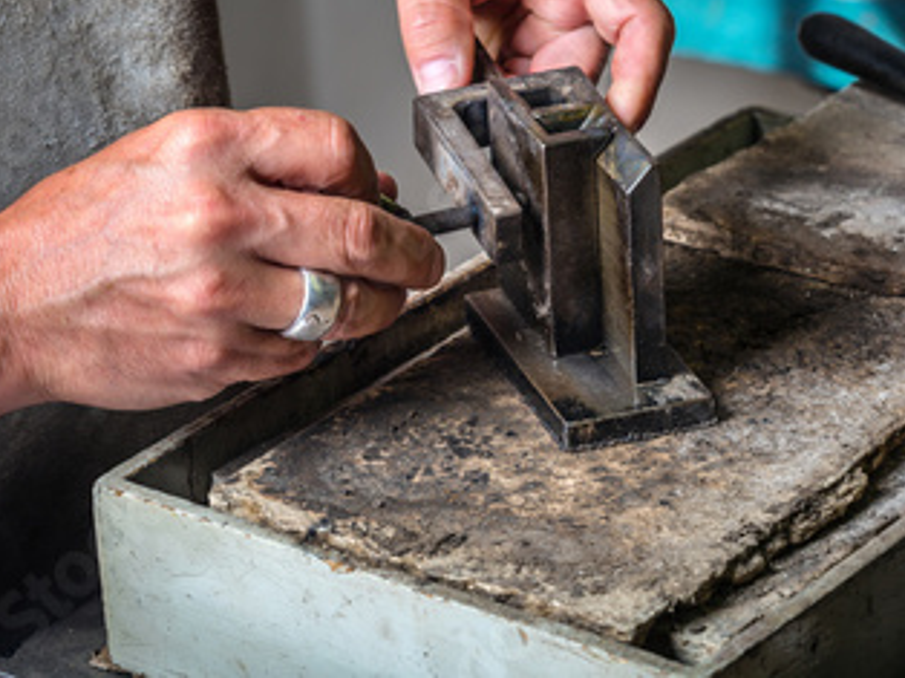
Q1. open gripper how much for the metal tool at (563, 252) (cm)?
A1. 6.5 centimeters

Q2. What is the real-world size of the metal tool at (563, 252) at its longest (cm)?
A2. 13.1 centimeters

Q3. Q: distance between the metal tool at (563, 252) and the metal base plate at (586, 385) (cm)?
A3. 4.4 centimeters

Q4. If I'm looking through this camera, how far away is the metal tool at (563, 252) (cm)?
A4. 79.5 centimeters

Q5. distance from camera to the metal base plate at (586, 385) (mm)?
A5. 806 millimeters

